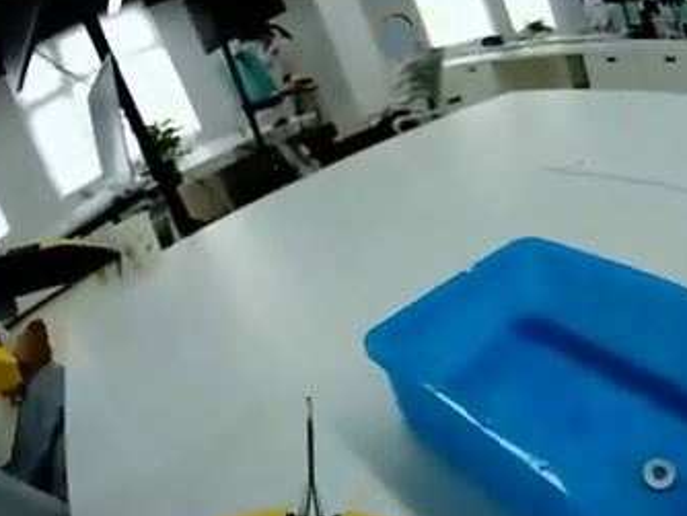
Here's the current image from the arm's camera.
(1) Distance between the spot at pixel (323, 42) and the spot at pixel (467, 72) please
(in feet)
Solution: 6.6 ft.
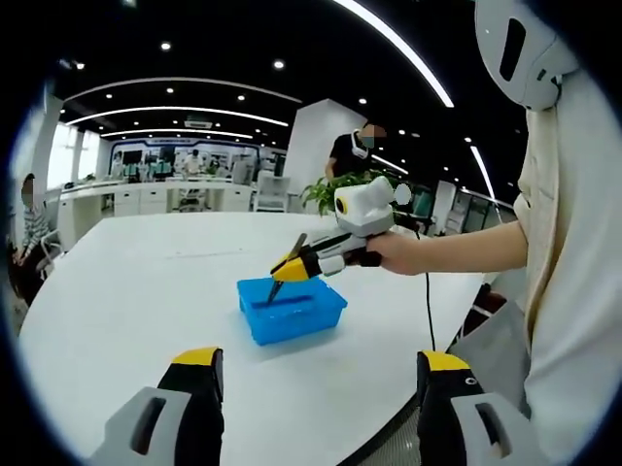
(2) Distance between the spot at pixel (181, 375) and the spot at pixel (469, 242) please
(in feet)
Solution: 1.1 ft.
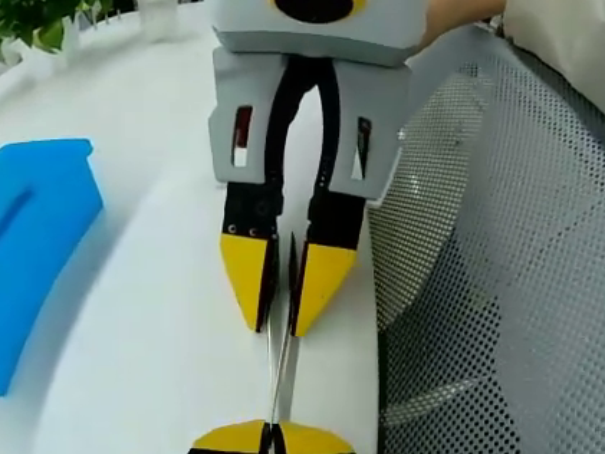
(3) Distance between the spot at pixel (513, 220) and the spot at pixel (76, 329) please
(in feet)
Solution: 0.9 ft.
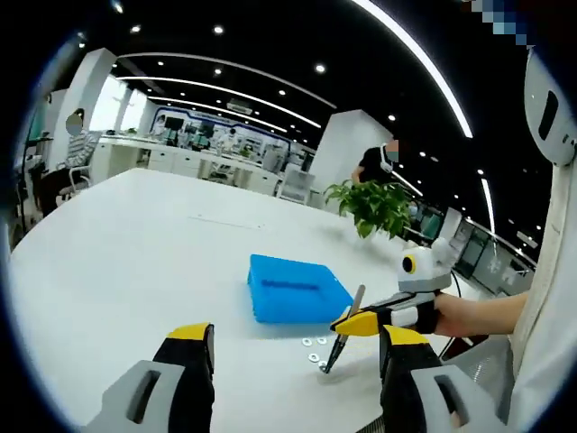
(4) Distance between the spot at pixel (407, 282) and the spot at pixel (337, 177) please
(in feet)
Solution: 9.9 ft.
